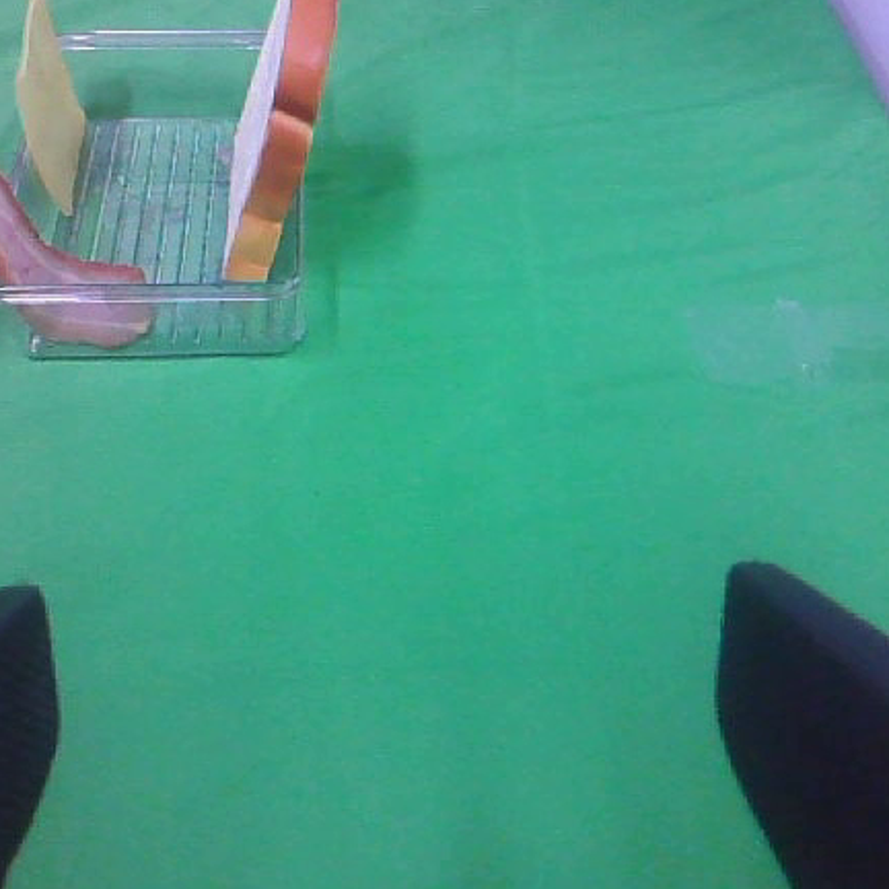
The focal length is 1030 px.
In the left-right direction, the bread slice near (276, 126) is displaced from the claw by 0.033 m left.
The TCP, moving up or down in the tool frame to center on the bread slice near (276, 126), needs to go 0.019 m up.
